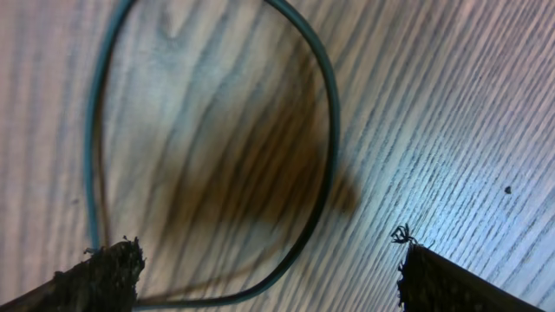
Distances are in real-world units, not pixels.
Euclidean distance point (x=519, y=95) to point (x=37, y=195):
0.197 metres.
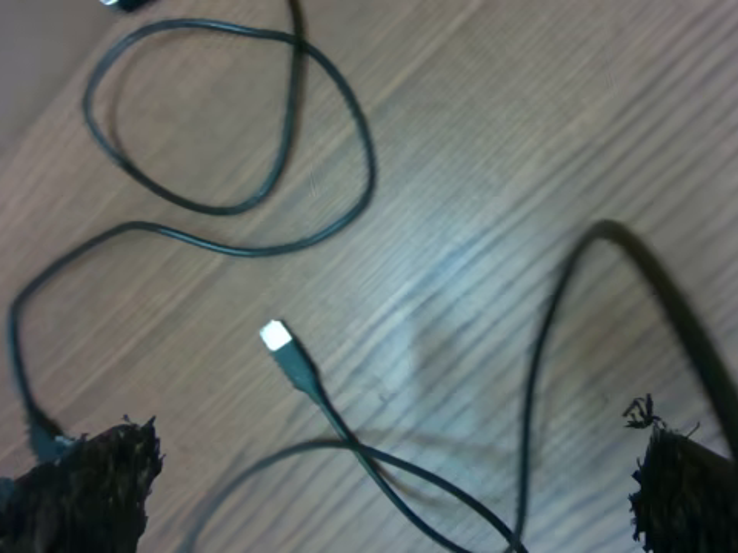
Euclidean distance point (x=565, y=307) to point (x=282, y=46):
0.209 metres.
